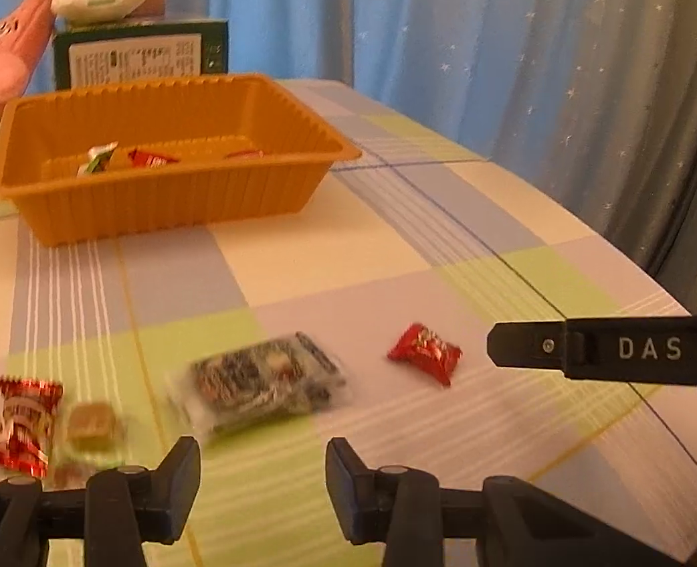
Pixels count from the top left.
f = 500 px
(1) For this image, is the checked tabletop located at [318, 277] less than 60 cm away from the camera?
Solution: Yes.
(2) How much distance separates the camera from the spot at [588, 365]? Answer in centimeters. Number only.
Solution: 14.3
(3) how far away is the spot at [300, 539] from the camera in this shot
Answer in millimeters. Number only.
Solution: 186
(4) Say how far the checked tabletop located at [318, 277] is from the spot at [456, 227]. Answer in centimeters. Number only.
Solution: 16.1
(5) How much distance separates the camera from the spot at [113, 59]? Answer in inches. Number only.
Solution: 18.6
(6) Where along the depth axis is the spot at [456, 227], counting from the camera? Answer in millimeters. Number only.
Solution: 441
